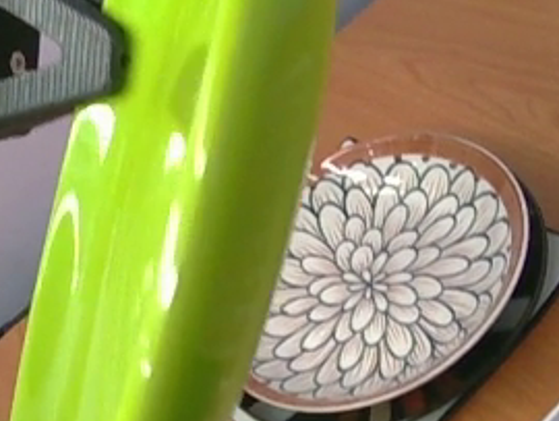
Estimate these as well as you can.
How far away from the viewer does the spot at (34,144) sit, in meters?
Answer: 0.741 m
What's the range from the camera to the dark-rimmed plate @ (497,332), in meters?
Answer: 0.447 m
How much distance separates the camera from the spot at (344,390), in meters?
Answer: 0.470 m
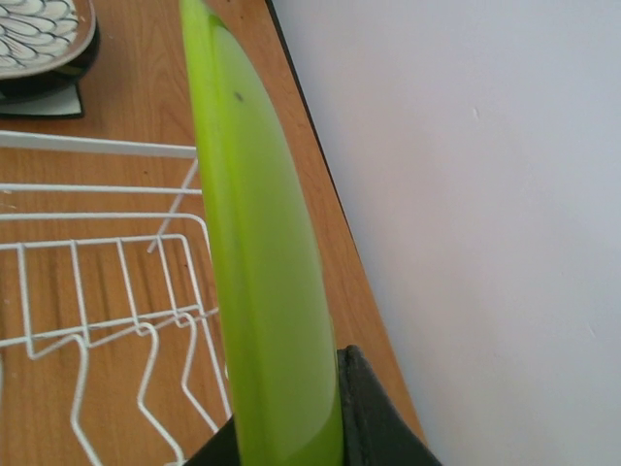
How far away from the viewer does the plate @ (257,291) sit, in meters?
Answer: 0.055 m
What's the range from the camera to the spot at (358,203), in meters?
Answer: 0.495 m
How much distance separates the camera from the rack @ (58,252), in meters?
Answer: 0.275 m
